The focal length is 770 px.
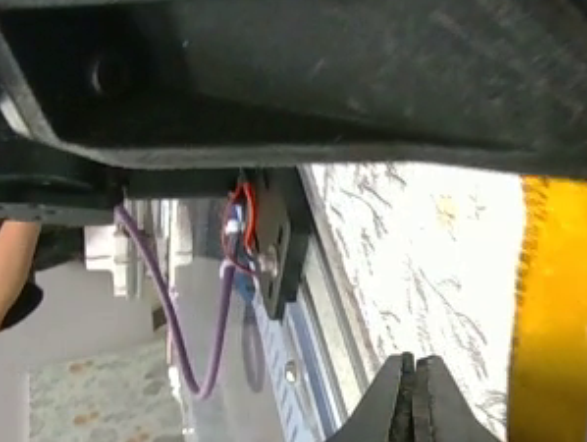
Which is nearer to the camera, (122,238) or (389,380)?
(389,380)

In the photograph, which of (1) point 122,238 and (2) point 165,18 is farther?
(1) point 122,238

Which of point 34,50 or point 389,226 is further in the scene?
point 389,226

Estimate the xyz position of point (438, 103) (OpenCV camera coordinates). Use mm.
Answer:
(18, -14, 94)

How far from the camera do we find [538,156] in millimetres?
91

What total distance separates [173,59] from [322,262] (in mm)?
205

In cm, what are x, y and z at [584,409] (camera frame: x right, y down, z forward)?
(4.0, 2.6, 10.1)

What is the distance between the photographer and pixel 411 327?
0.225 m

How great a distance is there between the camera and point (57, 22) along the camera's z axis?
0.356ft

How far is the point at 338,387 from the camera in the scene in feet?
0.983

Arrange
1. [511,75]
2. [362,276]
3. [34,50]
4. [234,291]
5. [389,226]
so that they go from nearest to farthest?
[511,75] < [34,50] < [389,226] < [362,276] < [234,291]

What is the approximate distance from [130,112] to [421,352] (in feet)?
0.426

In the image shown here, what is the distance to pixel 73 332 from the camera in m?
2.794

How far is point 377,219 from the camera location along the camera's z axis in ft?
0.822

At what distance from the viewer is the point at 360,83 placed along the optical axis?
0.098m

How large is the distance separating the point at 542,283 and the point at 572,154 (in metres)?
0.024

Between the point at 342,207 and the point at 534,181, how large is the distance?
0.585 feet

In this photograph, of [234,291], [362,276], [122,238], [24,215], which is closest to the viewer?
[362,276]

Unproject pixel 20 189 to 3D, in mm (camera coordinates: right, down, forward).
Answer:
(-112, -12, 346)

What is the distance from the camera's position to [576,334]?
101 millimetres

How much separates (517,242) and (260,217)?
22.5 centimetres

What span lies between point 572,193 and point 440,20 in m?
0.032

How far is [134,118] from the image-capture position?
0.378ft
